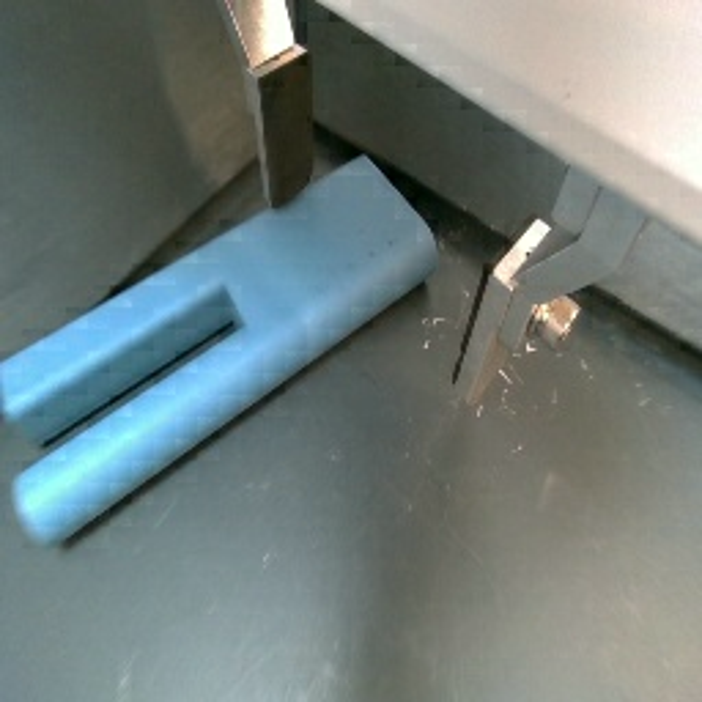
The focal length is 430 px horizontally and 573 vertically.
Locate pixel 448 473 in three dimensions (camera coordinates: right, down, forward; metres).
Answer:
(0.035, 0.030, 0.142)

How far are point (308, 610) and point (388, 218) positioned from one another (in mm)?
109

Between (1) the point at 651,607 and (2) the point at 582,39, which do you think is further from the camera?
(1) the point at 651,607

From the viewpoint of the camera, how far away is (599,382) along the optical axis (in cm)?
15.7

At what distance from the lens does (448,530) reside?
13.4cm

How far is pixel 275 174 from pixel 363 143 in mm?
63

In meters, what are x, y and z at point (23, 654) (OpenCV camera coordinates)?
(-0.090, 0.064, 0.120)

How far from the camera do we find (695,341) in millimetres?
151

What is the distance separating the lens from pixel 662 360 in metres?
0.161

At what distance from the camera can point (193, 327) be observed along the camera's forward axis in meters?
0.157

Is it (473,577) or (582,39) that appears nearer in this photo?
(582,39)

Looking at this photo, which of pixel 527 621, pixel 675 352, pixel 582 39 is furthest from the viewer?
pixel 675 352

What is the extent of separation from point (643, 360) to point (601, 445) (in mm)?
36

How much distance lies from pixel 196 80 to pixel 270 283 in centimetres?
8.9

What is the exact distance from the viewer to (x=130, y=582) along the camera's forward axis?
0.128 meters

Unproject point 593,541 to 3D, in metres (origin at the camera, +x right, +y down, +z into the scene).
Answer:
(0.078, 0.044, 0.132)

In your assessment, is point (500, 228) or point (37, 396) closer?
point (37, 396)

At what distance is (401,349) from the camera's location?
16.5 centimetres

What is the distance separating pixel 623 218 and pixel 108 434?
141 millimetres

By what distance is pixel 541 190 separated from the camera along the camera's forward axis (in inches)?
6.73

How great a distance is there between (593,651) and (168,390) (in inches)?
5.42

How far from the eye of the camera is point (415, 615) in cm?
12.3

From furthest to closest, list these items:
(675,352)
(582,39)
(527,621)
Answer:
1. (675,352)
2. (527,621)
3. (582,39)
